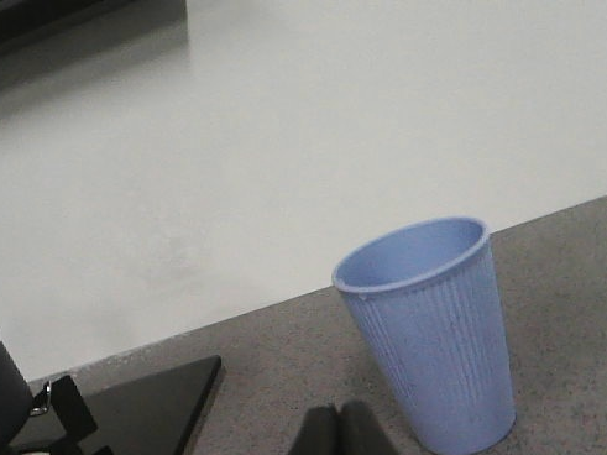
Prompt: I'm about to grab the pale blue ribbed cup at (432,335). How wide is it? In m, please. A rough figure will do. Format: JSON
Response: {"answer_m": 0.07}

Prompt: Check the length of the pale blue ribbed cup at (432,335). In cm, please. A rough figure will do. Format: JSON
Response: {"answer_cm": 12}

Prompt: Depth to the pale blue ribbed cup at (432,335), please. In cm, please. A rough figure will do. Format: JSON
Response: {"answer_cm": 28}

